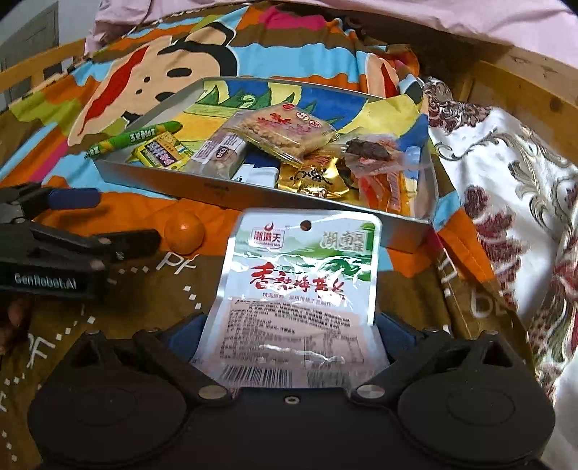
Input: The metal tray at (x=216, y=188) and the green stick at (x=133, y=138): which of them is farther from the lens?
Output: The green stick, I'd say.
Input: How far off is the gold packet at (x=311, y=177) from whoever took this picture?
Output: 9.0 inches or so.
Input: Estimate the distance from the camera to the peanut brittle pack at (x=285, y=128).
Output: I'd say 9.6 inches.
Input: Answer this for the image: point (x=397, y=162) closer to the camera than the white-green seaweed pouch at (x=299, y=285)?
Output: no
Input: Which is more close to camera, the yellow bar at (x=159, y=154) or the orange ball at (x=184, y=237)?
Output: The orange ball, by the look of it.
